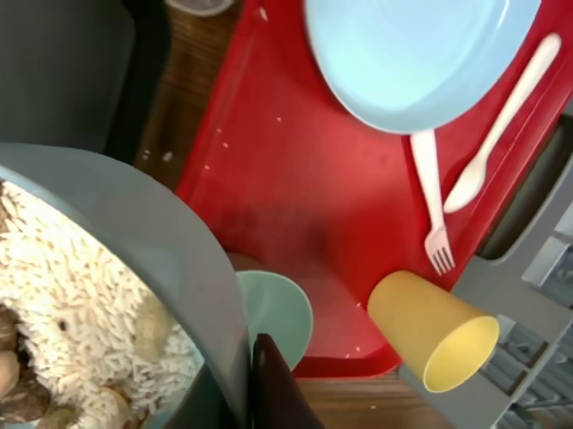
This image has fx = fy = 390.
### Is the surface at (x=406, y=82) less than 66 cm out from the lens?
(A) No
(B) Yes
B

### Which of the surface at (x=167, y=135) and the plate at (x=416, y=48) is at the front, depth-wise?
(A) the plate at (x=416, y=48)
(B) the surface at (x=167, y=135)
B

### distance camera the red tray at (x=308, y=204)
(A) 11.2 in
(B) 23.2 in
A

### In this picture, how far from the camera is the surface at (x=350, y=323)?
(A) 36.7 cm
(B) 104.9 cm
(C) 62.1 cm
A

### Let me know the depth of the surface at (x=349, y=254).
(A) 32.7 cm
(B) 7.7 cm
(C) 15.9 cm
A

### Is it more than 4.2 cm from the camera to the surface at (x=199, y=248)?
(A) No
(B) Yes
B

